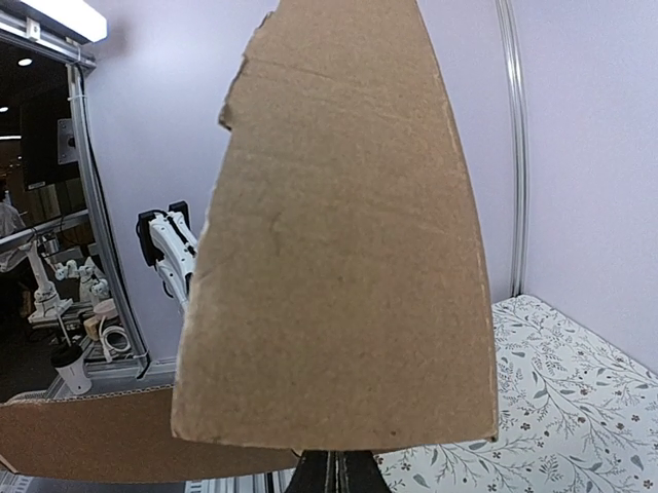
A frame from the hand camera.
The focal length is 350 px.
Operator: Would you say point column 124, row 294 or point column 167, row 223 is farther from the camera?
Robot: point column 124, row 294
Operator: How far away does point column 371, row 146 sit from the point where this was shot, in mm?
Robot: 74
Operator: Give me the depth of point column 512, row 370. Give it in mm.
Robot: 601
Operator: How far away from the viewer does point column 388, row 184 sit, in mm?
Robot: 70
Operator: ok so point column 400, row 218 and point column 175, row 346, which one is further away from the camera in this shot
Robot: point column 175, row 346
